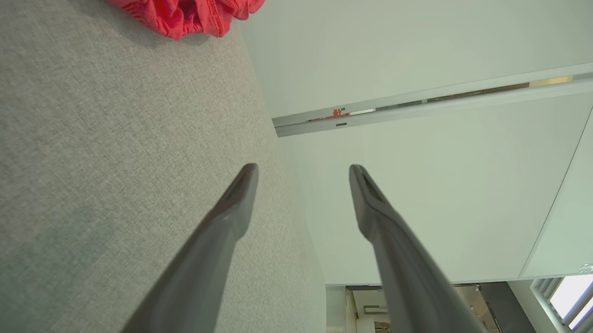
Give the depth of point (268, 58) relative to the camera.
Its depth is about 66.7 centimeters.
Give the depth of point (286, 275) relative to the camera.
Its depth is about 37.5 centimeters.
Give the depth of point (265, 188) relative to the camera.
Its depth is about 34.1 centimeters.
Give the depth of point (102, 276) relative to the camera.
Its depth is about 12.6 centimeters.
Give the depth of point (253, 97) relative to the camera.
Its depth is about 35.0 centimeters.
